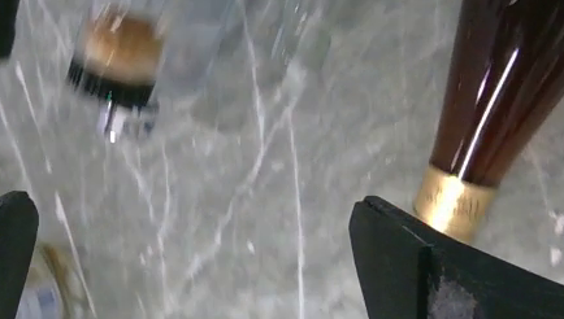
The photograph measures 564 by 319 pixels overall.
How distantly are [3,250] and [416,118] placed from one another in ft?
0.706

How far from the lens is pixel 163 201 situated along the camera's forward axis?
37.7 centimetres

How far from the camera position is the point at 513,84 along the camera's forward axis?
0.227m

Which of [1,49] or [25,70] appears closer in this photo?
[1,49]

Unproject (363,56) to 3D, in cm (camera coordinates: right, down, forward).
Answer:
(4.1, -5.4, 29.9)

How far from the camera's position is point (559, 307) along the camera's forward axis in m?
0.079

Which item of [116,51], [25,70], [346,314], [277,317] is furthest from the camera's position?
[25,70]

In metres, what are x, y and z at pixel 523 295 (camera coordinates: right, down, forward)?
(0.034, 0.019, 0.084)

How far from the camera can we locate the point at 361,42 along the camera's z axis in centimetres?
29.8

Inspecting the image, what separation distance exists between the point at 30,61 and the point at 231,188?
0.213 m

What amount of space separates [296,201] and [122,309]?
172 millimetres

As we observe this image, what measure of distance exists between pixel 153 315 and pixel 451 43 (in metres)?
0.263

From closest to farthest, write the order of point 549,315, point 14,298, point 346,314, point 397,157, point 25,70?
point 549,315
point 14,298
point 397,157
point 346,314
point 25,70

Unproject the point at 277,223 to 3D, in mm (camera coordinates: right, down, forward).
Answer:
(-4, 37, 334)

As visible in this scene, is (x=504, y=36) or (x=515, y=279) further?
(x=504, y=36)

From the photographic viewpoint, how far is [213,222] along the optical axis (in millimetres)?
358

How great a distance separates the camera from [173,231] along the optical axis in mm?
375

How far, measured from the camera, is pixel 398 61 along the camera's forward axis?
0.290 m

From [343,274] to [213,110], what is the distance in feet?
0.407

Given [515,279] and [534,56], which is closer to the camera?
[515,279]

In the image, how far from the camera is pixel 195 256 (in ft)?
1.207

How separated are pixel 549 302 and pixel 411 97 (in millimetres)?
216

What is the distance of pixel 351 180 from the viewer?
0.310 metres
